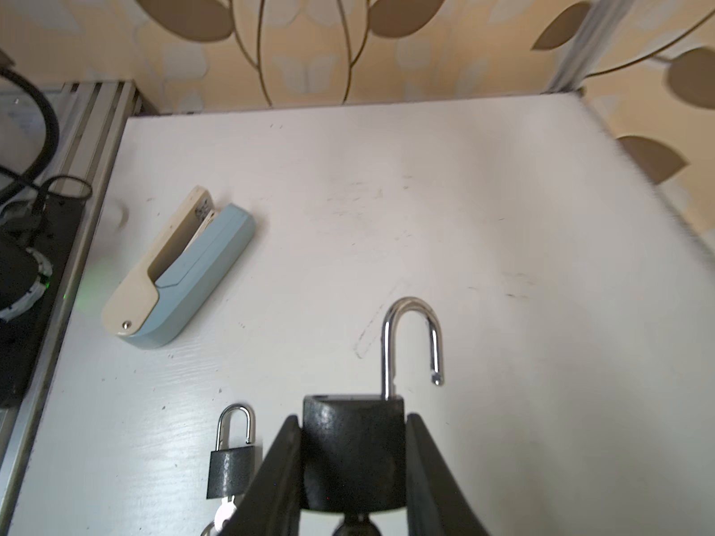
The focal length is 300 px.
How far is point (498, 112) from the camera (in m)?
0.476
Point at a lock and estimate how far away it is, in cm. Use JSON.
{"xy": [354, 427], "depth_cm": 8.9}
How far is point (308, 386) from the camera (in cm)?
26.2
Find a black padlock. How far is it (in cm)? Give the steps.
Location: (232, 462)
Edges: (214, 450), (255, 454)
Apparent size = √((255 − 214)² + (454 − 450)²) = 41 px
Physical size ≈ 3.1 cm
Distance = focal length × physical size ÷ apparent size = 300 × 3.1 ÷ 41 = 22.7 cm
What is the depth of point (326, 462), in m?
0.087
